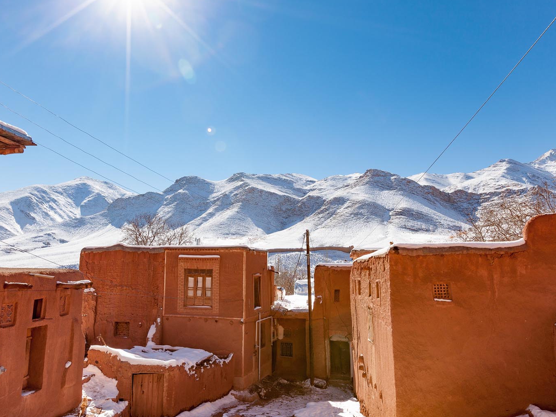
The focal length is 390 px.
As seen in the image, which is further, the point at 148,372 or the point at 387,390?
the point at 148,372

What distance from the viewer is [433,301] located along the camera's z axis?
9.89 m

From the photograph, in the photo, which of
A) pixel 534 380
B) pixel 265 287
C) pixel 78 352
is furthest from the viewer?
pixel 265 287

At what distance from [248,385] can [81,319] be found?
10.1 m

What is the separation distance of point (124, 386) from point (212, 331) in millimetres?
5537

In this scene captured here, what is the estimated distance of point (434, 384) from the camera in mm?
9544

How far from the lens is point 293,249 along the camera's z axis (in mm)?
31892

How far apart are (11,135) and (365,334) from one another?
13015 millimetres

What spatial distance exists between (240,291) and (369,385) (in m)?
8.40

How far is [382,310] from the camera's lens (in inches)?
436

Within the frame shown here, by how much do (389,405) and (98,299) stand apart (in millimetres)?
16153

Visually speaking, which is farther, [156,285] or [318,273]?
[318,273]

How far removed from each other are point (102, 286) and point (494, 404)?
59.6 ft

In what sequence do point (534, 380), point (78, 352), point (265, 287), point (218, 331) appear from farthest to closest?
1. point (265, 287)
2. point (218, 331)
3. point (78, 352)
4. point (534, 380)

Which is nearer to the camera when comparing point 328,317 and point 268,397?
point 268,397

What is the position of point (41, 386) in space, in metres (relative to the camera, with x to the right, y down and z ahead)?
(-7.28, 5.49, 11.51)

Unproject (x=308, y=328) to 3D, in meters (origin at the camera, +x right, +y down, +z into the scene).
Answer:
(1.87, 7.74, 25.70)

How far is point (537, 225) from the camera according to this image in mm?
10023

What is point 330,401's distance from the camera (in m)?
18.2

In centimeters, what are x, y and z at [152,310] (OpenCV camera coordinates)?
(-660, 539, 2025)

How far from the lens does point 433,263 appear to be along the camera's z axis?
9.99 m

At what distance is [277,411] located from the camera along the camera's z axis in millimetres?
17886

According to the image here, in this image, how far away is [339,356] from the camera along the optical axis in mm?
26910
